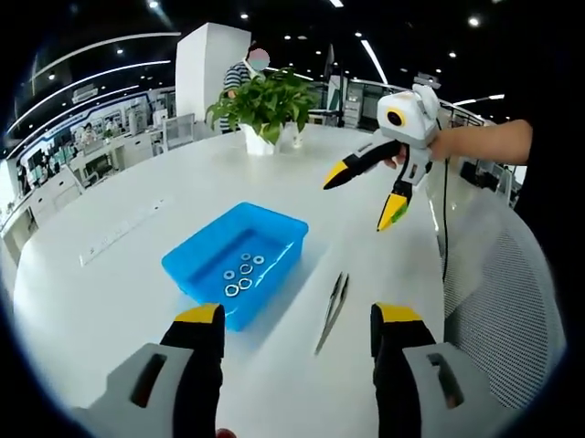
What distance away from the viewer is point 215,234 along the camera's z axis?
26.3 cm

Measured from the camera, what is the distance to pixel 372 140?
257mm

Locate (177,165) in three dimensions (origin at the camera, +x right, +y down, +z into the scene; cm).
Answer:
(-46.2, -21.0, 63.2)

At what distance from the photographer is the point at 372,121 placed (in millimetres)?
5211

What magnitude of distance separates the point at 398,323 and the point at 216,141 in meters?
1.12

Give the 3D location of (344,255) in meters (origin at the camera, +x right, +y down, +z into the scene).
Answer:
(0.075, 0.056, 0.291)

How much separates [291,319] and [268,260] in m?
0.10

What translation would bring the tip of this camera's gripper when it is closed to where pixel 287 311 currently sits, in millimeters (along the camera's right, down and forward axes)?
(-14, 50, 93)

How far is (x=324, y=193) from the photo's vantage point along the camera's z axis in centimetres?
46.1

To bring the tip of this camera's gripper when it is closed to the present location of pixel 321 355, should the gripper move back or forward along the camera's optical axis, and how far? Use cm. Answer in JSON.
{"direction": "forward", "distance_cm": 4.7}

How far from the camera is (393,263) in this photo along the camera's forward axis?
27.6 cm

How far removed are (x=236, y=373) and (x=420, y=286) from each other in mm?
269

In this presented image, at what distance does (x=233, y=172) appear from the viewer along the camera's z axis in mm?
551

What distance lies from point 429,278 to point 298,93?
0.66 meters

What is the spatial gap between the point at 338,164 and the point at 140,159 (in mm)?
2572

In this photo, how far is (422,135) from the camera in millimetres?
184

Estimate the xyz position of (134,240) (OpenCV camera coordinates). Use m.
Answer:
(-0.314, 0.041, 0.277)

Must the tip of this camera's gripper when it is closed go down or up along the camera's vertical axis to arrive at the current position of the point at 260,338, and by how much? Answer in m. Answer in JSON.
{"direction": "down", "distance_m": 0.070}

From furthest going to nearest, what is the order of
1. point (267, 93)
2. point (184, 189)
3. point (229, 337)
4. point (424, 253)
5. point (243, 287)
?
point (267, 93), point (184, 189), point (424, 253), point (243, 287), point (229, 337)

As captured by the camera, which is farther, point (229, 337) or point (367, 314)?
point (367, 314)

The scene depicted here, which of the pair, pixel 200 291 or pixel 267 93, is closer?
pixel 200 291

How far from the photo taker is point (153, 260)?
247 millimetres

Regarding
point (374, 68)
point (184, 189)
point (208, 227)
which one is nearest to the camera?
point (208, 227)

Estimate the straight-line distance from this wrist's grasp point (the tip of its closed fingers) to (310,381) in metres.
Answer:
0.10

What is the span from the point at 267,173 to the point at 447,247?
0.50m

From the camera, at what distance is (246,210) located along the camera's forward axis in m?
0.30
